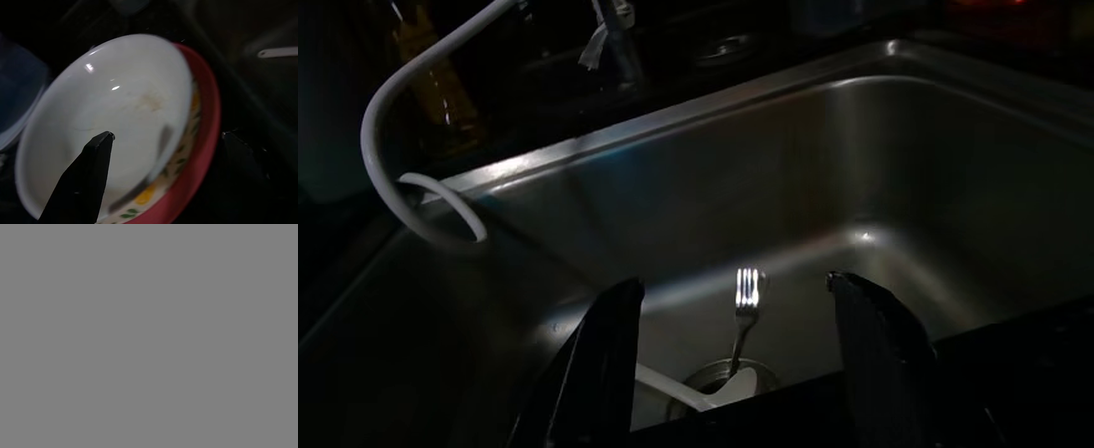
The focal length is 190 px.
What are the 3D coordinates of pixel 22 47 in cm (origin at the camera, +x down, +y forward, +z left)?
(-12.2, 36.9, 25.1)

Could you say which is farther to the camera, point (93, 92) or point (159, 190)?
point (93, 92)

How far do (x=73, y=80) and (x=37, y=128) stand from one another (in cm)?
5.5

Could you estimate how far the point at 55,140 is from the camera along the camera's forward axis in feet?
0.57

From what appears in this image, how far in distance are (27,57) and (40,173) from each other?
12.00 inches

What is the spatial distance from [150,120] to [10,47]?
0.33 m

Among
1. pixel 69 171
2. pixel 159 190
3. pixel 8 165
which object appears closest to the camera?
pixel 69 171

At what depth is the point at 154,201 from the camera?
11.7 centimetres

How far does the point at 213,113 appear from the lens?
0.418 ft

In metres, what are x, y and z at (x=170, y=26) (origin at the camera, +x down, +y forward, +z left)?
(-0.111, 0.251, -0.028)

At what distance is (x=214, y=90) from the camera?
13.2cm

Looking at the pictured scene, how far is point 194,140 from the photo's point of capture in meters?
0.13

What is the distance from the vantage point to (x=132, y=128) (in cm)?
17.5

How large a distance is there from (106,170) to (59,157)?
0.10 meters

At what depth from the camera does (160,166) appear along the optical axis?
100 millimetres

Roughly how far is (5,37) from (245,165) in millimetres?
436

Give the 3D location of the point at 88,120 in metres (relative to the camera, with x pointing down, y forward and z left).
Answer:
(0.011, 0.186, 0.061)

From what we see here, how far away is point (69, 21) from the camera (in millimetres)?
423

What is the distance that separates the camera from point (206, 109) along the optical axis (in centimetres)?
13.3

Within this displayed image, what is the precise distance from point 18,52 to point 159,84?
1.095 ft

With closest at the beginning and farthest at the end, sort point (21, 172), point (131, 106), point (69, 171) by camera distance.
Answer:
point (69, 171), point (21, 172), point (131, 106)

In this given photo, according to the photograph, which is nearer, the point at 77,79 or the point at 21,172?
the point at 21,172

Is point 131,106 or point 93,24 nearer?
point 131,106
